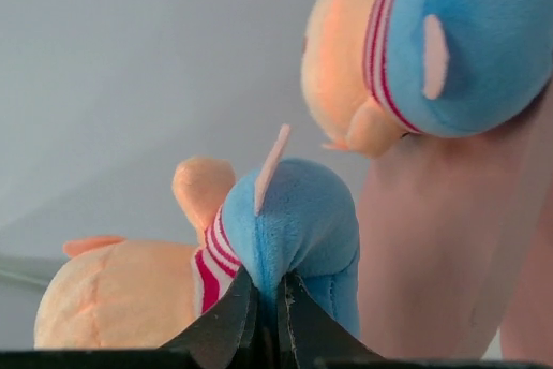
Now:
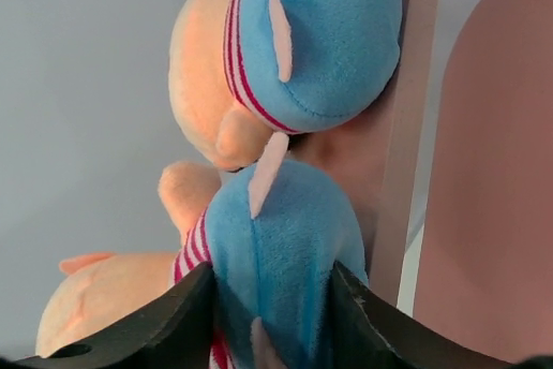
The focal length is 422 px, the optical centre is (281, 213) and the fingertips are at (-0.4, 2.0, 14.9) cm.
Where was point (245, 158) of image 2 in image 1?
[373, 153]
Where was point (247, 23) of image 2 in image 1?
[397, 30]
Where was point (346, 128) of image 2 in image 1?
[479, 136]
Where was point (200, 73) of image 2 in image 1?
[338, 62]
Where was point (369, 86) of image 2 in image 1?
[514, 107]
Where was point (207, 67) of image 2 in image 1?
[345, 57]
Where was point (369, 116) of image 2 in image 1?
[506, 127]
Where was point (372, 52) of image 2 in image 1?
[524, 73]
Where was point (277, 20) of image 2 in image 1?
[432, 41]
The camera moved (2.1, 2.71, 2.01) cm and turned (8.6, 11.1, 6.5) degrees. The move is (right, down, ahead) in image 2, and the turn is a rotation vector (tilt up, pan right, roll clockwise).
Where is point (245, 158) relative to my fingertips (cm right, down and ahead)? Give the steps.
Match in image 1: (373, 153)
Lens distortion: small
Without the rotation = (373, 153) rotated by (-8.6, -11.1, -6.5) degrees = (286, 212)
Shift in y = 212 - 158 = 54 px
Pixels from centre = 212 - 213 = -1 px
Depth = (focal length · move down - pixels from centre · move ahead) / shift = (422 · 2.71 - (-1) · 2.01) / 54 = (1143.62 - (-2.01)) / 54 = 1145.63 / 54 = 21.2 cm
Right of the camera = (x - centre x) · depth / focal length = (245 - 281) · 21.2 / 422 = -1.8 cm
Down from the camera = (y - centre y) · depth / focal length = (158 - 213) · 21.2 / 422 = -2.8 cm
From the fingertips = (right, down, depth) - fingertips = (-1.8, -2.8, 21.2) - (-0.4, 2.0, 14.9) = (-1.4, -4.8, 6.3) cm
Between the fingers? no
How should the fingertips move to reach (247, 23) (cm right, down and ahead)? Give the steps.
Match in image 1: (397, 30)
Lens distortion: small
Without the rotation = (397, 30) rotated by (-8.6, -11.1, -6.5) degrees = (293, 99)
Shift in y = 99 - 23 = 76 px
Pixels from centre = 99 - 213 = -114 px
Depth = (focal length · move down - pixels from centre · move ahead) / shift = (422 · 2.71 - (-114) · 2.01) / 76 = (1143.62 - (-229.14)) / 76 = 1372.76 / 76 = 18.1 cm
Right of the camera = (x - centre x) · depth / focal length = (247 - 281) · 18.1 / 422 = -1.5 cm
Down from the camera = (y - centre y) · depth / focal length = (23 - 213) · 18.1 / 422 = -8.1 cm
From the fingertips = (right, down, depth) - fingertips = (-1.5, -8.1, 18.1) - (-0.4, 2.0, 14.9) = (-1.1, -10.1, 3.2) cm
Between the fingers? no
